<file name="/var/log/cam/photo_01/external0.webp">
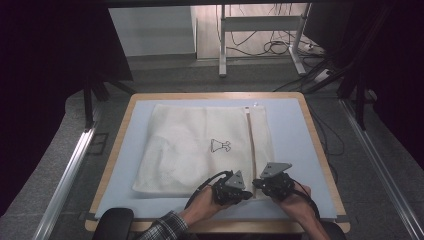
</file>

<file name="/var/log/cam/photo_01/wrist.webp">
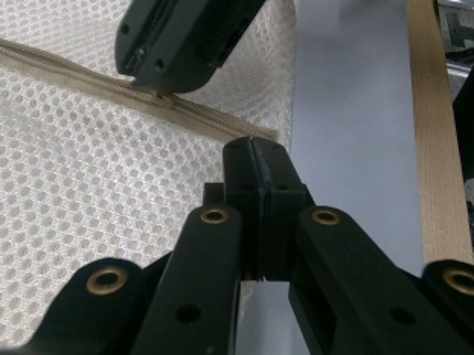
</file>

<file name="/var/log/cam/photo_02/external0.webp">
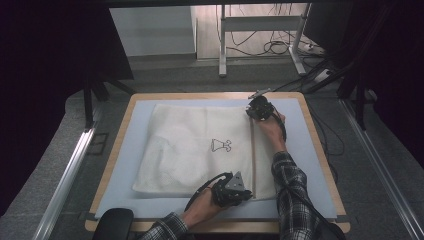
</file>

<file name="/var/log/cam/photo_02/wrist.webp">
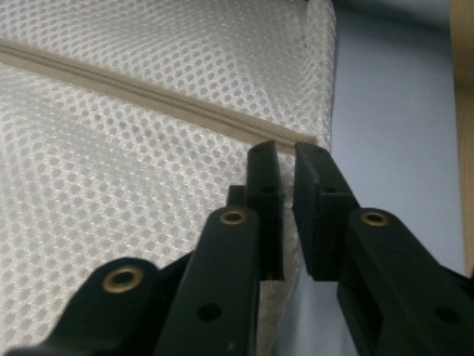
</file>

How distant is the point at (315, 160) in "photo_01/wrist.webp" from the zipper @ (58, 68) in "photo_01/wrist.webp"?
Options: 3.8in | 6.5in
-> 3.8in
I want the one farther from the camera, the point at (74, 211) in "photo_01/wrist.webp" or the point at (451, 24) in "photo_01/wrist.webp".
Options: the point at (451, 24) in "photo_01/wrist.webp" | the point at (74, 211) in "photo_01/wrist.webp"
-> the point at (451, 24) in "photo_01/wrist.webp"
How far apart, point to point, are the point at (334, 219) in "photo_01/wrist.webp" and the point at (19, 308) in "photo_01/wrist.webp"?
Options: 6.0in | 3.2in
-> 3.2in
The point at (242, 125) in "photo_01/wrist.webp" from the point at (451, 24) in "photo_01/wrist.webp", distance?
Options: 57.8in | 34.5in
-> 57.8in
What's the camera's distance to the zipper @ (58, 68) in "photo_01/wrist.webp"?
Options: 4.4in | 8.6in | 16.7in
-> 4.4in
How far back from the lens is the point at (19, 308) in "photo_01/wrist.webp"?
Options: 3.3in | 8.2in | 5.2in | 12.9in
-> 3.3in
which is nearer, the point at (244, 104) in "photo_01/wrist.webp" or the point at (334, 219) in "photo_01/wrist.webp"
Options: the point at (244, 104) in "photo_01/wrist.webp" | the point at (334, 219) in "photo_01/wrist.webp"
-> the point at (334, 219) in "photo_01/wrist.webp"
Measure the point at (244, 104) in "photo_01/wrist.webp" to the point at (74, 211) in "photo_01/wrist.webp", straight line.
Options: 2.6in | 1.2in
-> 2.6in
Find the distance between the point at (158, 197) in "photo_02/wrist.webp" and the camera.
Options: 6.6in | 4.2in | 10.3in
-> 4.2in
